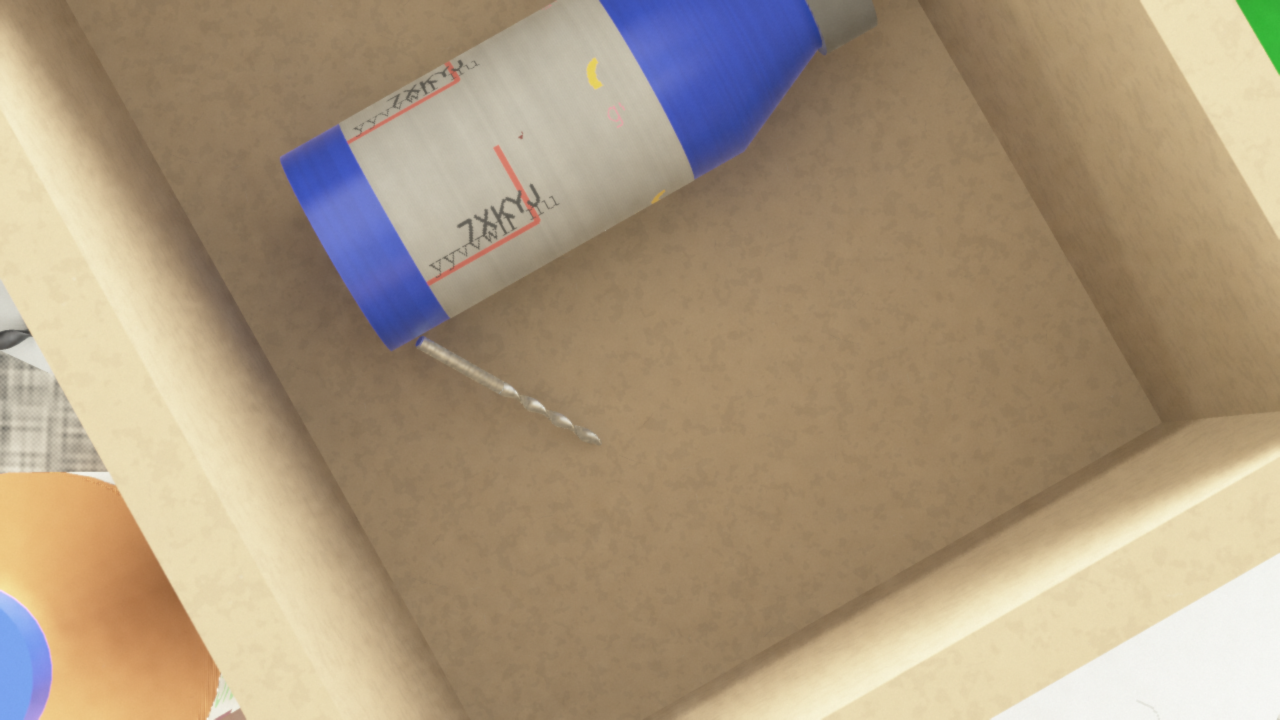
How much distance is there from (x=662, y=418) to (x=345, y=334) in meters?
0.076

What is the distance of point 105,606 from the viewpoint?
43.2cm

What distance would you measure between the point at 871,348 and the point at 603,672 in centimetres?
9.7

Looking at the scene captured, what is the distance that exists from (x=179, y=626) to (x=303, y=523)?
45mm

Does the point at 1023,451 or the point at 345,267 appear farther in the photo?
the point at 1023,451

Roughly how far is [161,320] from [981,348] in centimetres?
20.7

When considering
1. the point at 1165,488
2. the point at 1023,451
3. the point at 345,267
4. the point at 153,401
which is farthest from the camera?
the point at 1023,451

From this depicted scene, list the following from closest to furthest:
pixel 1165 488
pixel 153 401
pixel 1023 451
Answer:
pixel 153 401 < pixel 1165 488 < pixel 1023 451

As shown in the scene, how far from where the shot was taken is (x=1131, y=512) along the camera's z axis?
1.459 feet

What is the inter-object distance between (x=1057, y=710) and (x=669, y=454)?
0.108 m

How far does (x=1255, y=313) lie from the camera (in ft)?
1.471

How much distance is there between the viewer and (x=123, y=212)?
48.2 cm

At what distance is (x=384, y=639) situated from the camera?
50.7 cm

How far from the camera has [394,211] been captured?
0.528m

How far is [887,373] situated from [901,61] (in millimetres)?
73

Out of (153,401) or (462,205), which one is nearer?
(153,401)

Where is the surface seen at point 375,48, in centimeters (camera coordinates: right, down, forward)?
(-6.2, -7.3, 57.9)

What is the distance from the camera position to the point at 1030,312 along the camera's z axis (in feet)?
1.892

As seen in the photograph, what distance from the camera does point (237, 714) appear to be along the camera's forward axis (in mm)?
516

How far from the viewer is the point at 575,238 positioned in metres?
0.545

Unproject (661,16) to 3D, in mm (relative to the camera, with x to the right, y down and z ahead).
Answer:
(5, -73, 531)

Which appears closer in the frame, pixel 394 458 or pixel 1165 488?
pixel 1165 488

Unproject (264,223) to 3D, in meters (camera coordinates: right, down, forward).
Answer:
(-0.087, -0.032, 0.578)
